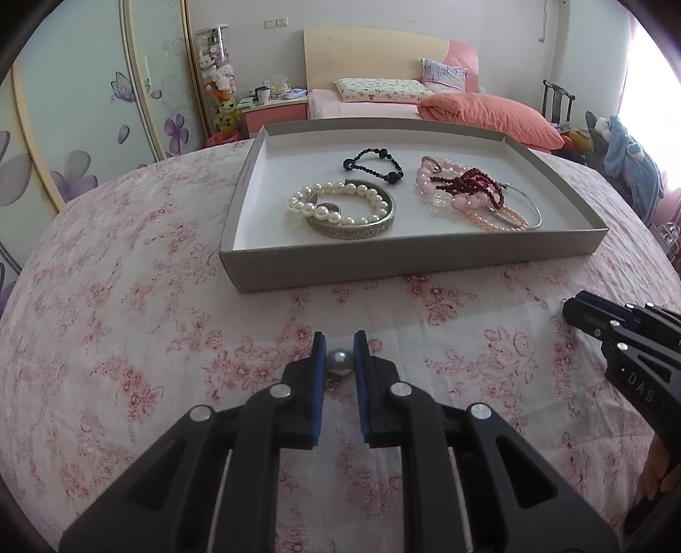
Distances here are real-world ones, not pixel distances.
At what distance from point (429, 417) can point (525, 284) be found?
141 mm

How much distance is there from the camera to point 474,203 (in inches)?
7.34

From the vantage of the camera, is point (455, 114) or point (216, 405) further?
point (455, 114)

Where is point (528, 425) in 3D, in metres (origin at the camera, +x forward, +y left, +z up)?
(0.092, -0.098, -0.077)

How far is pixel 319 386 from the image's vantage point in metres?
0.081

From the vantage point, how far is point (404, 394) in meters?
0.072

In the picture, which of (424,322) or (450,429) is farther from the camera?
(424,322)

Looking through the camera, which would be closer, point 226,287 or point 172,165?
point 226,287

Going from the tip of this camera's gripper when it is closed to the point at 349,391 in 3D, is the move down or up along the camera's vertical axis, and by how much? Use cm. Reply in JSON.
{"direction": "down", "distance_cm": 1.8}

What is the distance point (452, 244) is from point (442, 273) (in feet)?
0.088

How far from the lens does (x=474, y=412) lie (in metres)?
0.062

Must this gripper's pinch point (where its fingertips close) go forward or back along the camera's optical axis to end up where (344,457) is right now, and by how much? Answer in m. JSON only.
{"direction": "back", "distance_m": 0.037}

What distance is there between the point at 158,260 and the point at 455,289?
214mm

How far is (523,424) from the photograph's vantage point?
0.306ft

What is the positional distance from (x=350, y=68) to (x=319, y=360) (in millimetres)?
2161

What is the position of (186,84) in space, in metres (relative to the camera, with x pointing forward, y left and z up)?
(1.261, 1.117, 1.407)

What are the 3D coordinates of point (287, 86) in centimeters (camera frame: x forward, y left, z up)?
(154.1, 38.8, 142.3)

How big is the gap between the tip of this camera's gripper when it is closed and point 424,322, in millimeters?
47

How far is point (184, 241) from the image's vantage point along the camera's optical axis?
0.596 ft

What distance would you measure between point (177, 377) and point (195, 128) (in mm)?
2113

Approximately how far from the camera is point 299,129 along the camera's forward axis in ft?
0.846

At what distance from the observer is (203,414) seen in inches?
2.40

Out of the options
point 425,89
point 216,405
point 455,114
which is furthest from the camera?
point 425,89

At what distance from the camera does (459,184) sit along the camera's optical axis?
0.662ft

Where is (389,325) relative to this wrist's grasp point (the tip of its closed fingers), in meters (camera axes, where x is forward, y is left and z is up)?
(0.005, -0.027, 0.010)

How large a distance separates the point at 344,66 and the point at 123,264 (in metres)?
2.084

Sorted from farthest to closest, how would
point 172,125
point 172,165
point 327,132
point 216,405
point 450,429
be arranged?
point 172,125
point 172,165
point 327,132
point 216,405
point 450,429
